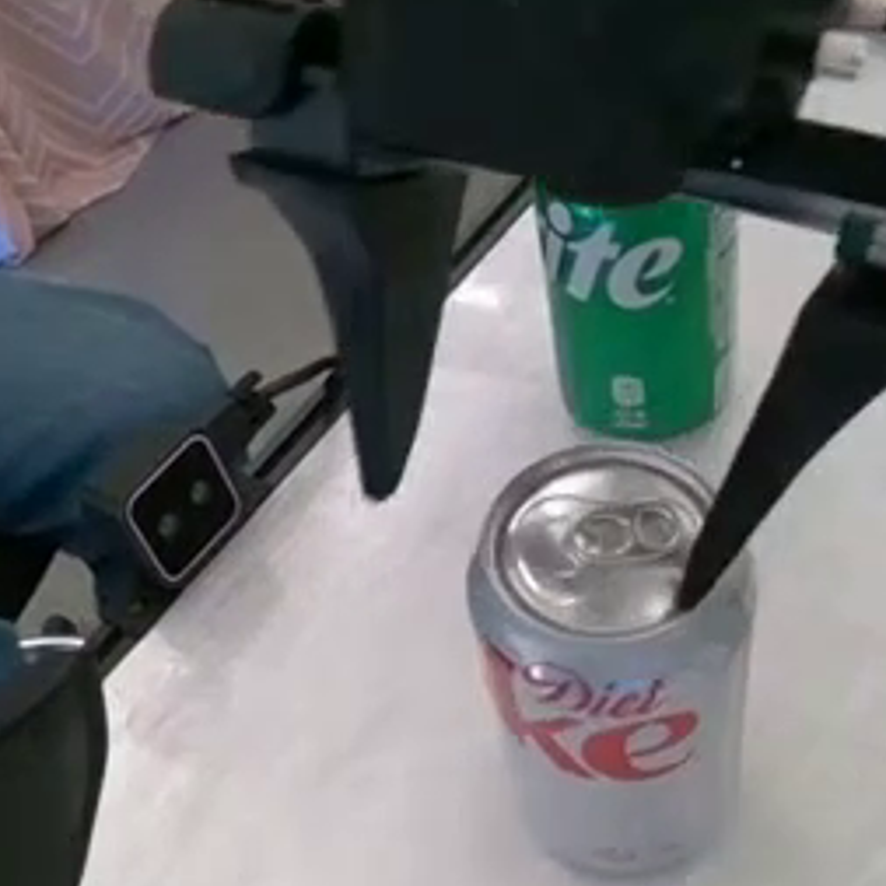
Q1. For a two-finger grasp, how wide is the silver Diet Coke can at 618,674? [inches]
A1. 2.4 inches

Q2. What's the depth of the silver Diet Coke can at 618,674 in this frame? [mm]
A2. 242 millimetres

